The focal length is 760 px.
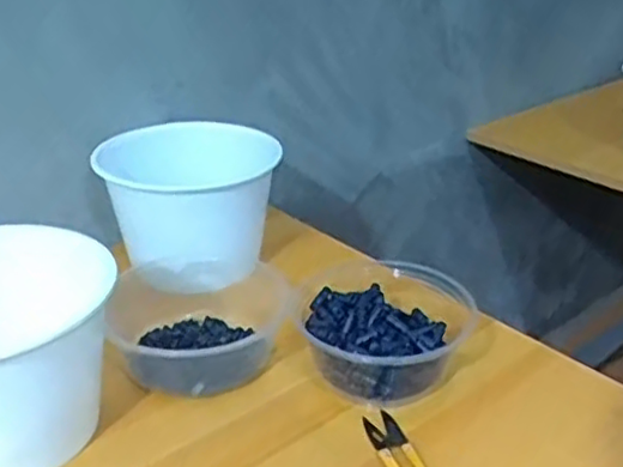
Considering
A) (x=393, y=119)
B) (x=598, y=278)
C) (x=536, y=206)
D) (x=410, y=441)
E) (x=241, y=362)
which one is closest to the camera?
(x=410, y=441)

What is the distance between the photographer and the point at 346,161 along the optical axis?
2.822 feet

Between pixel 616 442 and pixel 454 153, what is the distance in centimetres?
51.9

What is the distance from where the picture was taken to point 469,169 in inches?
38.86

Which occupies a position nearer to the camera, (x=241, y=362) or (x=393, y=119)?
(x=241, y=362)

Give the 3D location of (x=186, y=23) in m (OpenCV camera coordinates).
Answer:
(-0.113, -0.190, 0.691)

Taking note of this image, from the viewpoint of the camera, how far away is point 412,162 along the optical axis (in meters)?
0.911

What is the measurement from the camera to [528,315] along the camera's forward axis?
1.255 meters

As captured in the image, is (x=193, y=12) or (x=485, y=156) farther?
(x=485, y=156)

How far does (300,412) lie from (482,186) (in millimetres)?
582

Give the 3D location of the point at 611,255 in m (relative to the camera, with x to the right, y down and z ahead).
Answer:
(0.501, 0.037, 1.240)

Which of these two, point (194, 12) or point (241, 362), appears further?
point (194, 12)

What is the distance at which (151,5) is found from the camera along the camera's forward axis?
663 mm

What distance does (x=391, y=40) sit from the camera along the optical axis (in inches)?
32.92

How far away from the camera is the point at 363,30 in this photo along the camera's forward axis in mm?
811

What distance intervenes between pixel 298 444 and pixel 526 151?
502 mm

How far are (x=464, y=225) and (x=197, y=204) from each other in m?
0.548

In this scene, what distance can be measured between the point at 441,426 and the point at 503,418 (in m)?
0.045

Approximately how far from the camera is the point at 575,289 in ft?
4.112

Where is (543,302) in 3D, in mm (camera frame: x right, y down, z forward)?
(388, 115, 1248)

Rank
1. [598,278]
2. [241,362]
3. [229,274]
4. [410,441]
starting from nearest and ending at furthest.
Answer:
[410,441] < [241,362] < [229,274] < [598,278]

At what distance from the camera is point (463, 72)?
0.888 metres

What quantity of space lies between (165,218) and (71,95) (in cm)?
13.7
